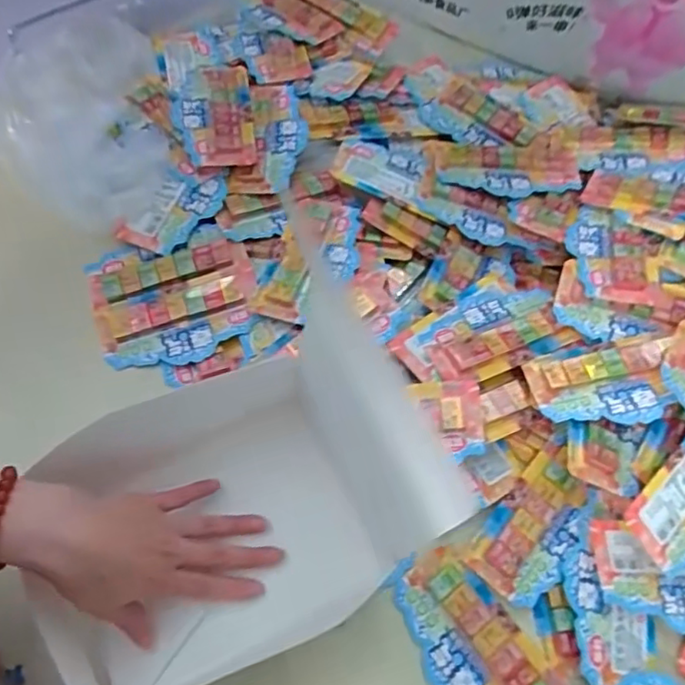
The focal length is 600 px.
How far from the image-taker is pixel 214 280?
1.820 ft

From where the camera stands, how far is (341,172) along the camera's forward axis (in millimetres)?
606

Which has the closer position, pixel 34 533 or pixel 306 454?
pixel 34 533

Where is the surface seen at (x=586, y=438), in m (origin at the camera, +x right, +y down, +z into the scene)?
(0.196, 0.077, 0.484)

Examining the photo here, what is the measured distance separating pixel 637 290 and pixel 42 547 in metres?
0.49

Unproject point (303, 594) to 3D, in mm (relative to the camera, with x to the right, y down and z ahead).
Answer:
(-30, 195, 465)

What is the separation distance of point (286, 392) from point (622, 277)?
0.31 meters

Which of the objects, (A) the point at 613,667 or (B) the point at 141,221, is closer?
(A) the point at 613,667

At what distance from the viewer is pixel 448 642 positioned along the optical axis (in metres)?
0.46

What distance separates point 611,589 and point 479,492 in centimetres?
11.9

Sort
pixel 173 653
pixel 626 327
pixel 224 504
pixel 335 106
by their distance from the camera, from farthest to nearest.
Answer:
pixel 335 106 > pixel 626 327 > pixel 224 504 > pixel 173 653

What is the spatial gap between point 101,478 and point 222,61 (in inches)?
18.53

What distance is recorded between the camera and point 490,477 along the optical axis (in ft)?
1.65

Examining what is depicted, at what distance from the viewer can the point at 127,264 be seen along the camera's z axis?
567mm

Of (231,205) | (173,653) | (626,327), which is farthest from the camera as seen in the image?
(231,205)

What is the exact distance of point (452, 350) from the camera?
20.48 inches

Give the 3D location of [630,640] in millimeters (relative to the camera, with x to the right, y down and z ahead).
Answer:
(220, 227, 459)

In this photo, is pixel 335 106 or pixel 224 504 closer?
pixel 224 504

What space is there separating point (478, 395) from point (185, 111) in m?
0.41

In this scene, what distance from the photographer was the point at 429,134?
66.5 centimetres

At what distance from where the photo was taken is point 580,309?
0.54 metres

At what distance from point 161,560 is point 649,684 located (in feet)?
1.21

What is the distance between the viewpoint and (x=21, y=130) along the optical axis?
23.37 inches
